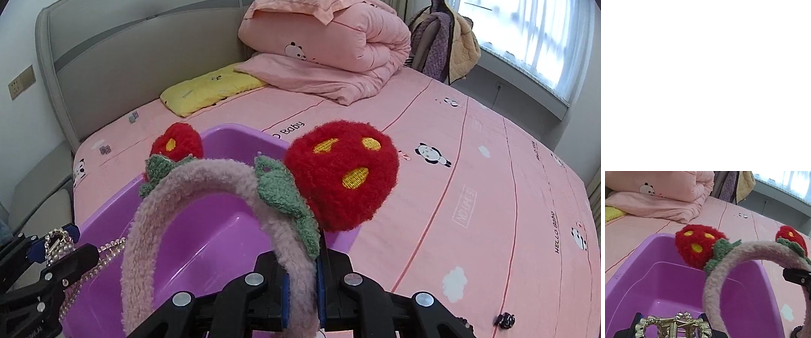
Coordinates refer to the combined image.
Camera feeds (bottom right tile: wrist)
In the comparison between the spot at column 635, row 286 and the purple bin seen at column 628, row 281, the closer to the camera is the purple bin seen at column 628, row 281.
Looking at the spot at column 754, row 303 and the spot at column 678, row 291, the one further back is the spot at column 678, row 291.
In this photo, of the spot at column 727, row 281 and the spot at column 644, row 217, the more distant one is the spot at column 644, row 217.
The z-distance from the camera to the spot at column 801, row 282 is 17.3 cm.
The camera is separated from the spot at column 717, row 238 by 18.7 cm.
